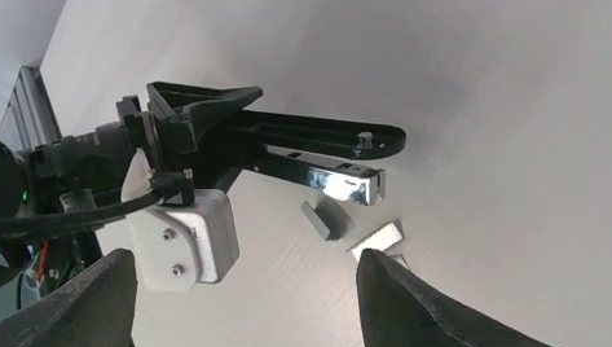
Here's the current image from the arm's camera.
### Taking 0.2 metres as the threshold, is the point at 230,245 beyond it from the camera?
yes

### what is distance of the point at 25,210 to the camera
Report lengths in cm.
25.5 centimetres or so.

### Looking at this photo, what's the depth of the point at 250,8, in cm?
Depth: 45.8 centimetres.

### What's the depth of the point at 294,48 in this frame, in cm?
41.1 centimetres from the camera.

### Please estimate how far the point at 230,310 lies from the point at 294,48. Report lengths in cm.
Straight line: 20.3 centimetres.

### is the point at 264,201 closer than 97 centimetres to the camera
yes

